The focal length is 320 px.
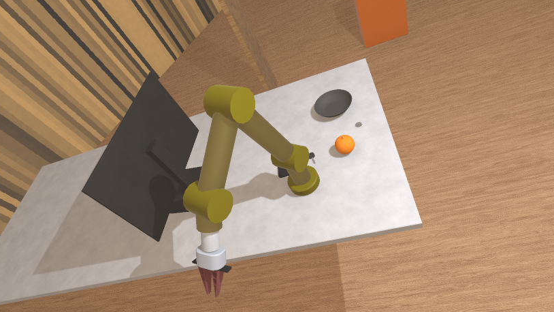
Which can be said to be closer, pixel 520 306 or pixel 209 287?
pixel 209 287

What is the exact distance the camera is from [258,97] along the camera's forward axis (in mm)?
1557

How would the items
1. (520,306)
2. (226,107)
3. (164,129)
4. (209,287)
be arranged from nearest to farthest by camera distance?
(226,107)
(209,287)
(164,129)
(520,306)

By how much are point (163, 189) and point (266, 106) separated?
601 millimetres

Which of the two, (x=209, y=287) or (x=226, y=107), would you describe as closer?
(x=226, y=107)

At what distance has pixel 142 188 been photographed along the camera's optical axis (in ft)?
3.527

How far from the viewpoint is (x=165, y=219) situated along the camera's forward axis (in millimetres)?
1149

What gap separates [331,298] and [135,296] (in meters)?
1.327

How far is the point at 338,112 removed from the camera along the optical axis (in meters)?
1.273

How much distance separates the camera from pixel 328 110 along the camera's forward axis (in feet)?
4.283

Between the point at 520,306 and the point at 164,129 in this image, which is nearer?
the point at 164,129

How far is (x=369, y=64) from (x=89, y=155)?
2173mm

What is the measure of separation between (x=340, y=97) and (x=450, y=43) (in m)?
1.696

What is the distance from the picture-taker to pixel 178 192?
132.9 centimetres

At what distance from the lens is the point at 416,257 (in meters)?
1.589

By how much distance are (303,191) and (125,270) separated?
73.6 cm

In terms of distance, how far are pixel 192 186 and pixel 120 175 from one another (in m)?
0.356

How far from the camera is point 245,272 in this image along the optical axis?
190.3cm

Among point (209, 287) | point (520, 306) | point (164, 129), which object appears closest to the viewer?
point (209, 287)

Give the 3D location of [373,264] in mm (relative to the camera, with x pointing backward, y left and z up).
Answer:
(-1647, -506, -566)

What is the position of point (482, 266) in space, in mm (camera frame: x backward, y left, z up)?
(-1457, -952, -512)

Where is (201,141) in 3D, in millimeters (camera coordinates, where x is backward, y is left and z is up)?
(-1511, 359, 69)

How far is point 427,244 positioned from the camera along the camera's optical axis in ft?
5.283
